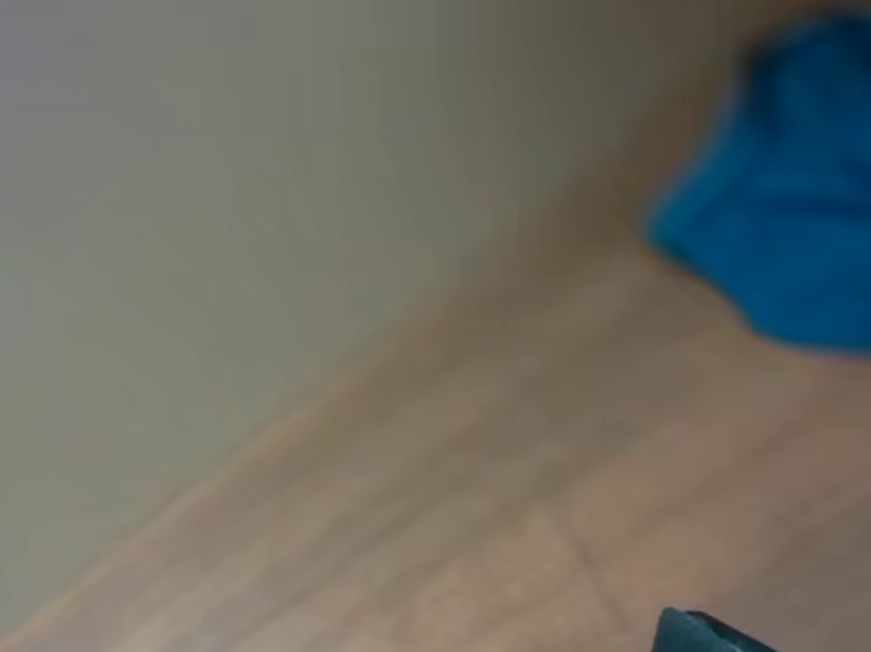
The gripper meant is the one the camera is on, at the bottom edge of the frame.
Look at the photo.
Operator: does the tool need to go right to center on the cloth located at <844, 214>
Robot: Yep
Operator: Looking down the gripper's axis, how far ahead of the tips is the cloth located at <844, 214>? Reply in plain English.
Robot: Along the tool axis, the cloth located at <844, 214> sits beyond the tool tip by 0.304 meters.
